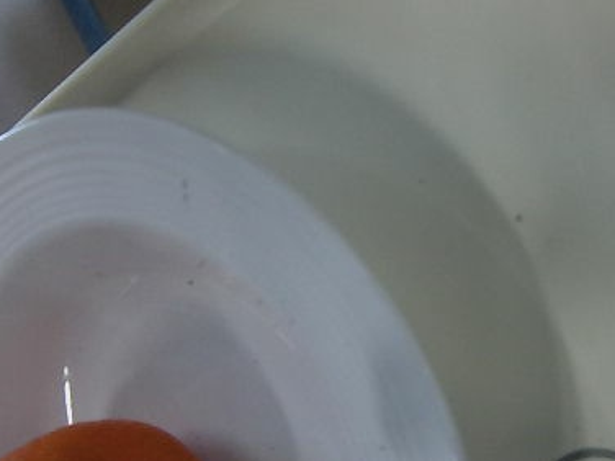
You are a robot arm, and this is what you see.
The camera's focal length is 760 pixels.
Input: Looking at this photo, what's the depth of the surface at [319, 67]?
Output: Depth: 8 inches.
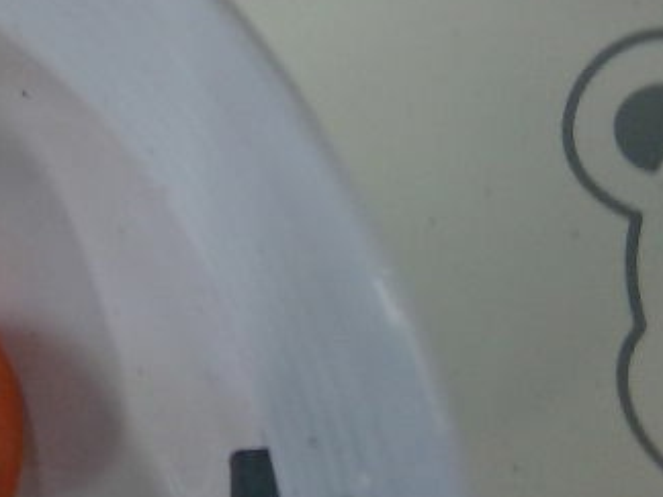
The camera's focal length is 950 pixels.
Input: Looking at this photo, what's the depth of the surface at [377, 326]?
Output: Depth: 4 inches.
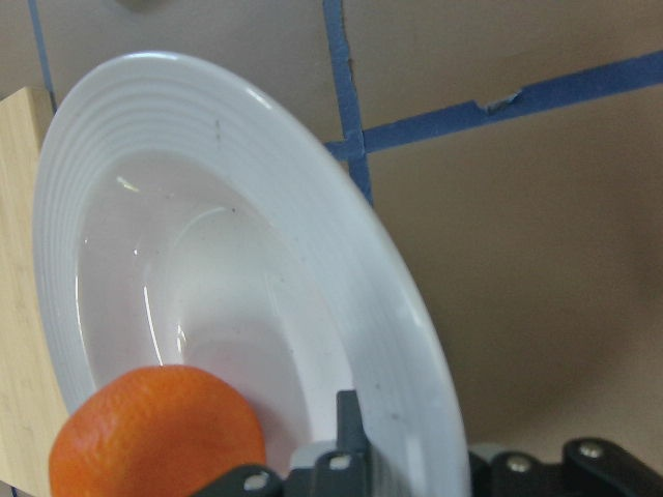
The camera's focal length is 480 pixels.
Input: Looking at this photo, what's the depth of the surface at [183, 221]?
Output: Depth: 7 inches.
